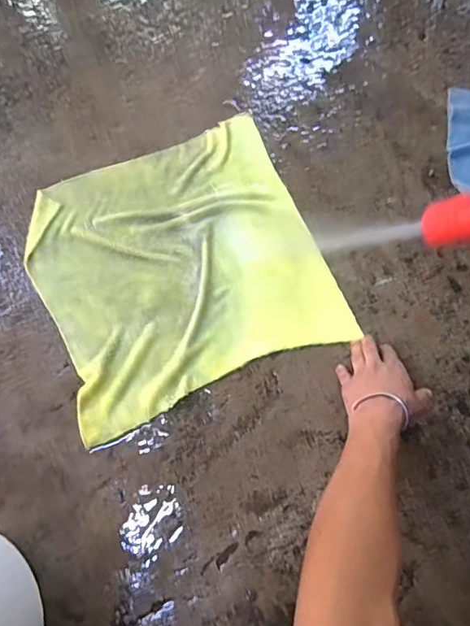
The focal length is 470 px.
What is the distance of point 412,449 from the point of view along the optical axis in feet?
1.977

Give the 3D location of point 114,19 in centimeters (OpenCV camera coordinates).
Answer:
(-20.7, -50.2, 81.2)

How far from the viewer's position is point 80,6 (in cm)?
82.0

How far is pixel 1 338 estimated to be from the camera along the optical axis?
0.646 m

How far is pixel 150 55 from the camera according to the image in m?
0.787

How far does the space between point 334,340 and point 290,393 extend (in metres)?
0.095

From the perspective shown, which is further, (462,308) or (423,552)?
(462,308)

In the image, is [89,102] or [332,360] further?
[89,102]

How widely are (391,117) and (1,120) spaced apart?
2.052 feet

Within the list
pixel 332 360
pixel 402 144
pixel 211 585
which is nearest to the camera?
pixel 211 585

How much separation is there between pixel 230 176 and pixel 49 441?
0.452 meters

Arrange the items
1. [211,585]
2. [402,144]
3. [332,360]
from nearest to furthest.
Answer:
[211,585] → [332,360] → [402,144]

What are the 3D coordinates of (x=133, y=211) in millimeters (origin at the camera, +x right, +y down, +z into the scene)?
(-149, -149, 693)

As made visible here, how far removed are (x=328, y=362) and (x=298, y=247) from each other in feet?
0.560

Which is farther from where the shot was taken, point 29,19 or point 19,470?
point 29,19

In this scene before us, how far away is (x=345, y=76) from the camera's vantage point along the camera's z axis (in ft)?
2.565

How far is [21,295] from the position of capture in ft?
2.173

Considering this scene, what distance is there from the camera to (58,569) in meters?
0.564

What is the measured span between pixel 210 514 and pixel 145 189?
465 millimetres

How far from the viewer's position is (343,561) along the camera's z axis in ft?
1.032

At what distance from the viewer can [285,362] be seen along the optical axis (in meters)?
0.636

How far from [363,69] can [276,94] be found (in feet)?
0.506

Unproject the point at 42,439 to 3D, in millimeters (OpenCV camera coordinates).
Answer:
(-249, 164, 606)
